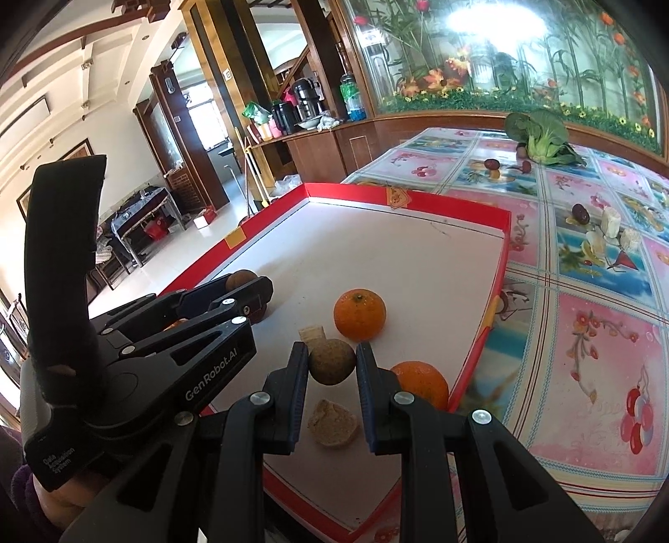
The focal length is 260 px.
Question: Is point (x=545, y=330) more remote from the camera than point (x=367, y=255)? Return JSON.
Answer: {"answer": false}

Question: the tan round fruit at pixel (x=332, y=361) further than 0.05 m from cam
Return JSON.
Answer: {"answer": true}

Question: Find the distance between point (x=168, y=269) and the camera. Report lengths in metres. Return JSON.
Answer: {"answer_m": 2.291}

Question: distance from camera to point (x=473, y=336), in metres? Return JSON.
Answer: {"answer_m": 0.141}

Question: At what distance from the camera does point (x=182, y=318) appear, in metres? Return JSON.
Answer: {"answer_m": 0.147}

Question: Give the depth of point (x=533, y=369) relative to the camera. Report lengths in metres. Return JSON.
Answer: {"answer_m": 0.112}

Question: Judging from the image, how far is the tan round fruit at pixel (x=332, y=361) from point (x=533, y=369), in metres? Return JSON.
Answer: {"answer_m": 0.121}

